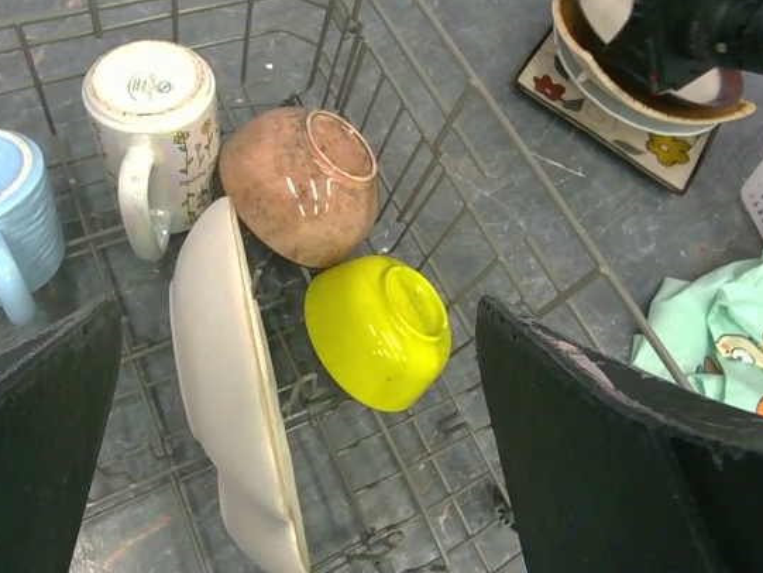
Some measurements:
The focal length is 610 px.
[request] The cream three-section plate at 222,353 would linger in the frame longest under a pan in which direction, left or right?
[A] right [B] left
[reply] B
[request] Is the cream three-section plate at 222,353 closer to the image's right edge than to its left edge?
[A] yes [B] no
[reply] B
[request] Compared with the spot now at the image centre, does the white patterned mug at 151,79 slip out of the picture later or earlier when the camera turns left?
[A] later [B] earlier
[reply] A
